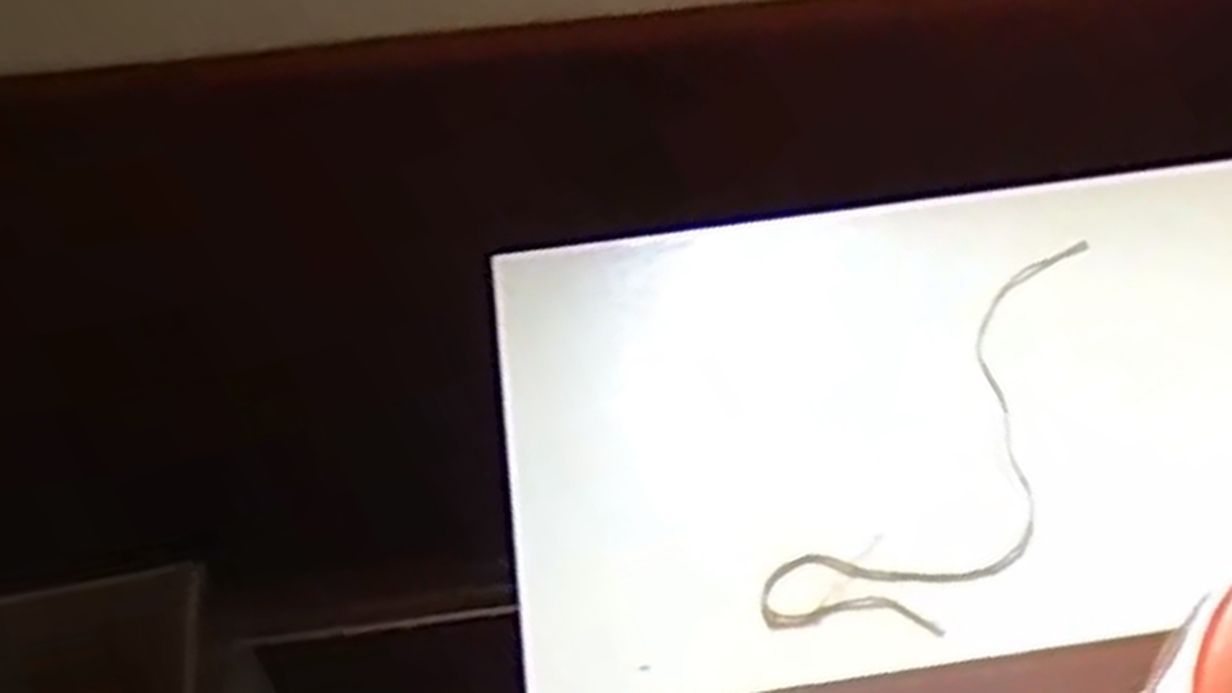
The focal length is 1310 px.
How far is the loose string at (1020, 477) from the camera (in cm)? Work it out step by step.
Opposite edges: (1085, 240), (770, 630)
Actual size ≈ 24.5 cm
Size in the image = √((1085 − 770)² + (630 − 240)²) = 501 px
Distance from the camera = focal length × actual size ÷ size in the image = 1310 × 24.5 ÷ 501 = 64.1 cm
